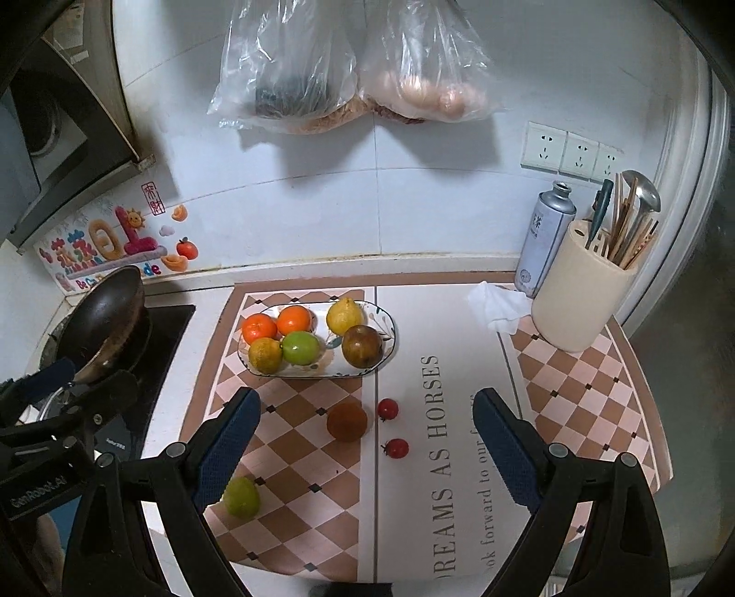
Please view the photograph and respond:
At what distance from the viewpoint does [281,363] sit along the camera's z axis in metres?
0.45

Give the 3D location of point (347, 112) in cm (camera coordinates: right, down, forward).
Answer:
(-2.6, -27.8, 32.7)

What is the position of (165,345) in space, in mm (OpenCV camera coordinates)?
(-436, 73, 504)

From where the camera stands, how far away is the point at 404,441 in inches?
13.78

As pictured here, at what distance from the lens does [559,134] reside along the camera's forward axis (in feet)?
1.12

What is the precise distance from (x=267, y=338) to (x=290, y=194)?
25.8 centimetres

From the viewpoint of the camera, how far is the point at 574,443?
32.1 cm

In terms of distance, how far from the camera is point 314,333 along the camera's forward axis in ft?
1.64

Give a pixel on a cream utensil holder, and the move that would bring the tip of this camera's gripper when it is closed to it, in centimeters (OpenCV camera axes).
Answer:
(581, 302), offset (34.4, -5.1, 23.2)

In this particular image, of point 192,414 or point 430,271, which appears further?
point 430,271

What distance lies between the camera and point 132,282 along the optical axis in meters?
0.47

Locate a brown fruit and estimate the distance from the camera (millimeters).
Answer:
(347,420), 353 millimeters

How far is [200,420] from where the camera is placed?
1.294 feet

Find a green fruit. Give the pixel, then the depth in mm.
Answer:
[241, 498], 279 mm

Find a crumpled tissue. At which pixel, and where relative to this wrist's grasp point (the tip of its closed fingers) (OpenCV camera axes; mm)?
[498,305], offset (251, -49, 377)

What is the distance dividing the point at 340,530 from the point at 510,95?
0.68 m

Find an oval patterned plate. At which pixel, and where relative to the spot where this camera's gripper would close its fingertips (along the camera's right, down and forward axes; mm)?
[391,321], offset (40, -20, 348)

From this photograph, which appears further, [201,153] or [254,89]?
[201,153]

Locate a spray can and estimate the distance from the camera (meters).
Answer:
[544,239], 0.433 meters

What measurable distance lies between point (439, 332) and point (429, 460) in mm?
225

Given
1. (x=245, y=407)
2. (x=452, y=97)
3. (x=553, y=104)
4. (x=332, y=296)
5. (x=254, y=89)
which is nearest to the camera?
(x=245, y=407)

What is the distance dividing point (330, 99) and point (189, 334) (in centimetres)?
51.9

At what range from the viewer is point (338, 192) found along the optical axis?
0.47m
